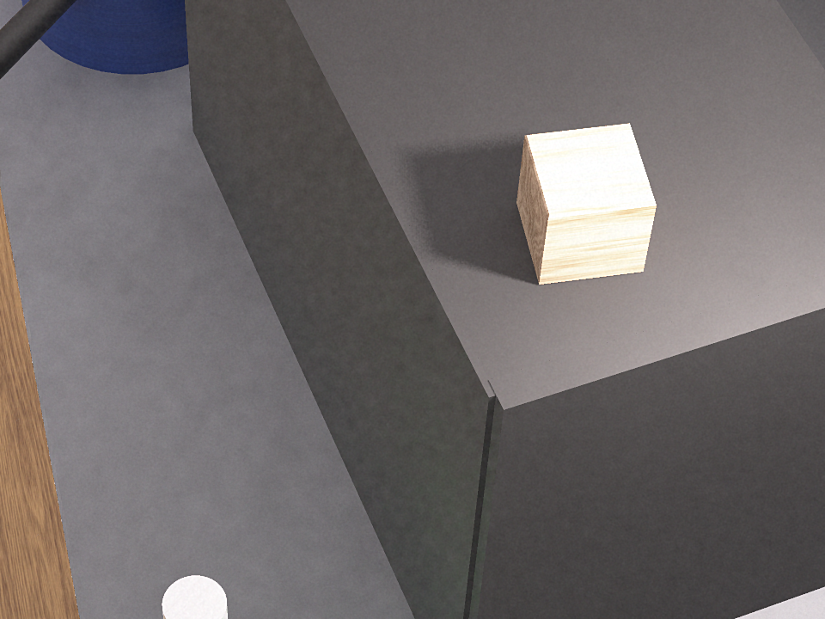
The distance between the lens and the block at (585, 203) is 3.3 ft.
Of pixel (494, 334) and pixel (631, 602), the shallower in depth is pixel (494, 334).
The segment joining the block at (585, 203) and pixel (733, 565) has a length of 1.0 ft.
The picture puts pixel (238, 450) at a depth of 4.4 ft.
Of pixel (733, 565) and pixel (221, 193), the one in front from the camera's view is pixel (733, 565).
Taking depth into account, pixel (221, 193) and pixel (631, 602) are 1.4 ft apart.
